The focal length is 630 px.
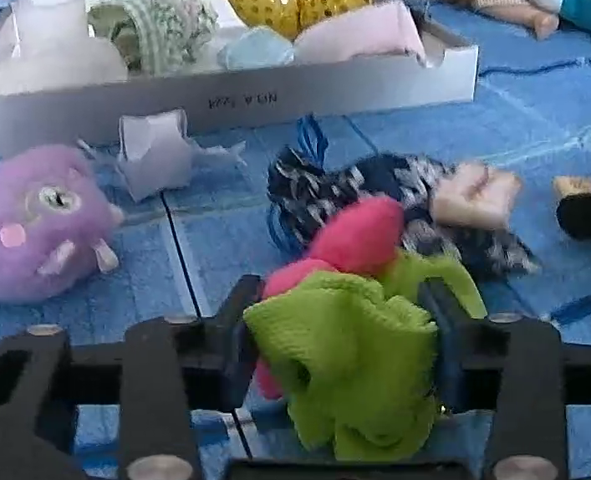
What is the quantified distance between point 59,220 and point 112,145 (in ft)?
0.386

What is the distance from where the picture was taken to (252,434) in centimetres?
17.1

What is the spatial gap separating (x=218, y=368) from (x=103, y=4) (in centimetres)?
31.8

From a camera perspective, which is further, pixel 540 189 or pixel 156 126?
pixel 540 189

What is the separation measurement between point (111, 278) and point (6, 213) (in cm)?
4.6

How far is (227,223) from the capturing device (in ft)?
0.838

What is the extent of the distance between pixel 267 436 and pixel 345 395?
0.051m

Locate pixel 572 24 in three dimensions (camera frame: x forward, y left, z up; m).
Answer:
(0.536, -0.269, 0.203)

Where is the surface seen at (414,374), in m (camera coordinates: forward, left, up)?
(0.121, -0.023, -0.027)

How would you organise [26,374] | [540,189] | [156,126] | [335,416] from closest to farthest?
[26,374] → [335,416] → [156,126] → [540,189]

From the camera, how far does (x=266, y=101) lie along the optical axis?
32.4 centimetres

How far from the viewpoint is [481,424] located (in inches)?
6.78

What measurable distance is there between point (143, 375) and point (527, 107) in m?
0.335

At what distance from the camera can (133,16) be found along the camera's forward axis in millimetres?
350

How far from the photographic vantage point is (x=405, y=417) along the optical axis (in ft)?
0.416

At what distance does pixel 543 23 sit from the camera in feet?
1.686

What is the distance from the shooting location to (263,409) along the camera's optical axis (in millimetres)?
178

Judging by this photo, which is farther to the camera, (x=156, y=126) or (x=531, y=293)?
(x=156, y=126)

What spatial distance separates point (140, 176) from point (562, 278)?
176mm

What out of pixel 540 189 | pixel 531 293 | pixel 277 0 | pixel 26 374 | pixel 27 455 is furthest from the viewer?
pixel 277 0

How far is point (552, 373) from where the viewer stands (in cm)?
8.3

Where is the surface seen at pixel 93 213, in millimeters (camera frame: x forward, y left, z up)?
(214, 72, 8)

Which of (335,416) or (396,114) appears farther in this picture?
(396,114)
